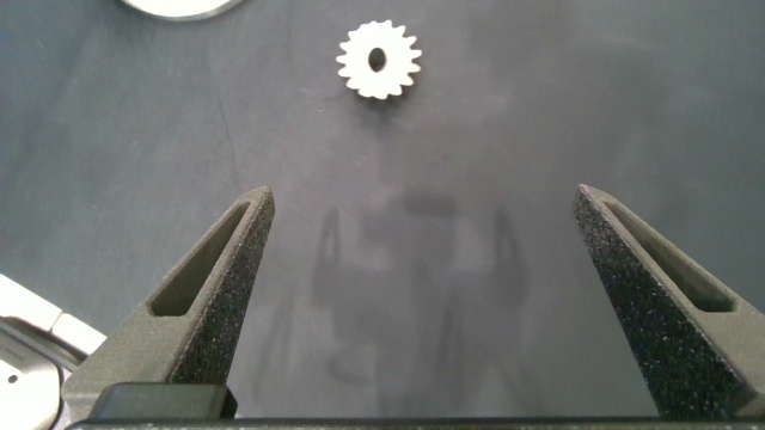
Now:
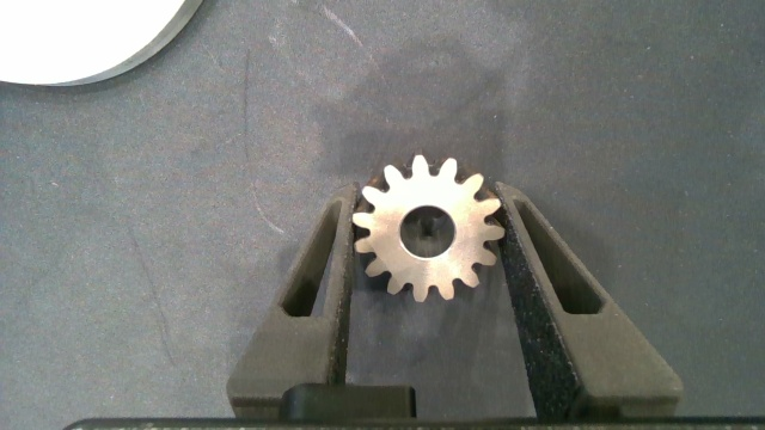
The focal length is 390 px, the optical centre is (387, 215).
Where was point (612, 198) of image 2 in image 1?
[478, 60]
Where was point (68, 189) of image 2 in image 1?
[186, 76]
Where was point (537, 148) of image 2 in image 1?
[436, 36]
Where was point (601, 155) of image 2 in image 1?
[469, 38]
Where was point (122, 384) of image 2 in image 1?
[201, 200]
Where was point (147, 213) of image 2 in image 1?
[230, 86]
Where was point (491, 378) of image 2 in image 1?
[427, 173]
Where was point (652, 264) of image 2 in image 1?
[504, 95]
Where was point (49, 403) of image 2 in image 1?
[153, 218]
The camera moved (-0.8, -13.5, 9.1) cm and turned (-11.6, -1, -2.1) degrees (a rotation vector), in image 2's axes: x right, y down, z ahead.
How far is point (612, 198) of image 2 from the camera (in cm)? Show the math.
Match in image 1: (478, 60)
Lens distortion: small
With the camera's turn undone = (478, 60) rotated by (11.6, 1, 2.1) degrees = (504, -38)
Disparity in y = -38 − 198 = -236 px
Pixels from centre = -38 − 215 = -253 px
Depth = (focal length × move down − pixels from centre × move ahead) / disparity = (390 × (-13.5) − (-253) × 9.1) / (-236) = (-5265 − (-2302.3)) / (-236) = -2962.7 / (-236) = 12.6 cm
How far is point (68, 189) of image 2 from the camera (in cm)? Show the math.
Match in image 1: (186, 76)
Lens distortion: small
With the camera's turn undone = (186, 76) rotated by (11.6, 1, 2.1) degrees = (182, -28)
Disparity in y = -28 − 189 = -217 px
Pixels from centre = -28 − 215 = -243 px
Depth = (focal length × move down − pixels from centre × move ahead) / disparity = (390 × (-13.5) − (-243) × 9.1) / (-217) = (-5265 − (-2211.3)) / (-217) = -3053.7 / (-217) = 14.1 cm
